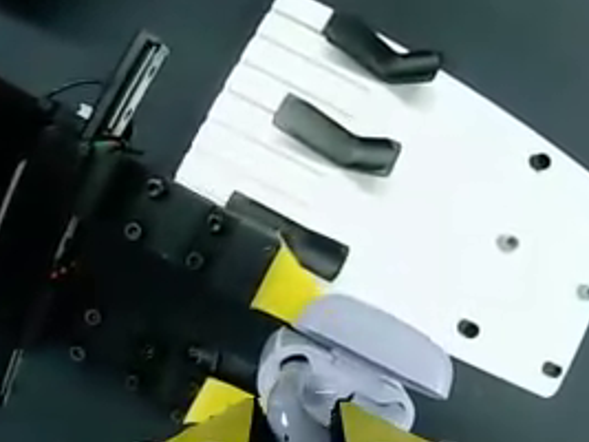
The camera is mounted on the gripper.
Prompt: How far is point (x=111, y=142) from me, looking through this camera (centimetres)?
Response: About 12.6 centimetres.

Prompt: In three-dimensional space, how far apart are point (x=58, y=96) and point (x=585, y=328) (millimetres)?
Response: About 398 millimetres.

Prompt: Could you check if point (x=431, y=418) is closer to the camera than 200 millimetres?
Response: Nope.

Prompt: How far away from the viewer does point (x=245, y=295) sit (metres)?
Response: About 0.129 metres.

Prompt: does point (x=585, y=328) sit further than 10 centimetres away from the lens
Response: Yep.

